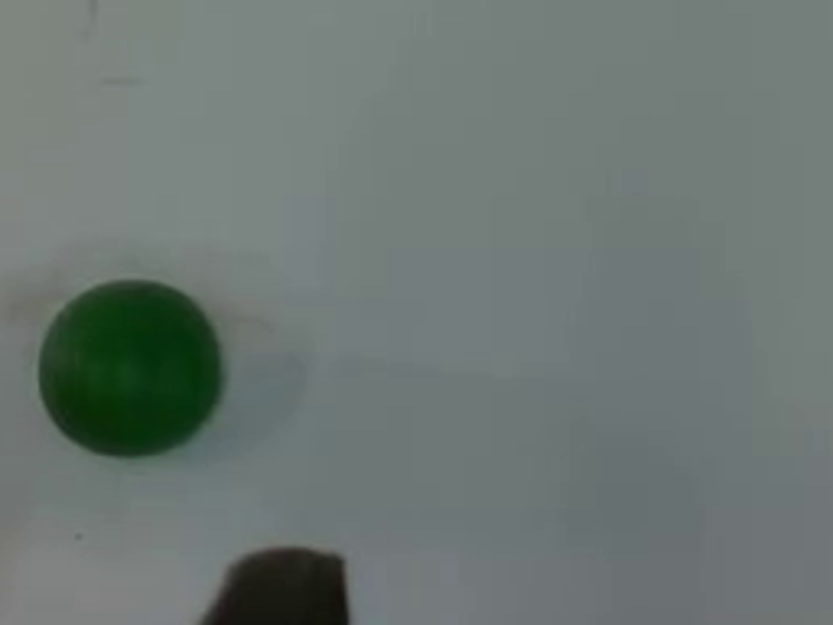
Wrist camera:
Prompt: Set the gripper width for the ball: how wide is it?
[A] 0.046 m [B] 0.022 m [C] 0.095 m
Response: A

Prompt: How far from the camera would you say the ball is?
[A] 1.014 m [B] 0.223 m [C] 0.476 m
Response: C

